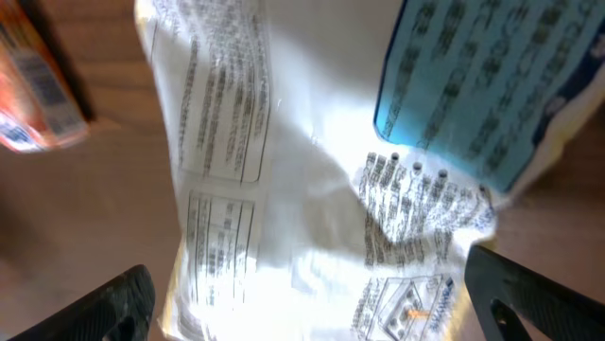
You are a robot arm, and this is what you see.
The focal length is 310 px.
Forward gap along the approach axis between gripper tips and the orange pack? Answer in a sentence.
I'd say 7.8 centimetres.
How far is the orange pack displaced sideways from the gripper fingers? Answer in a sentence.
My estimate is 13.1 centimetres left.
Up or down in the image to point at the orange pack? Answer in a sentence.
It's up.
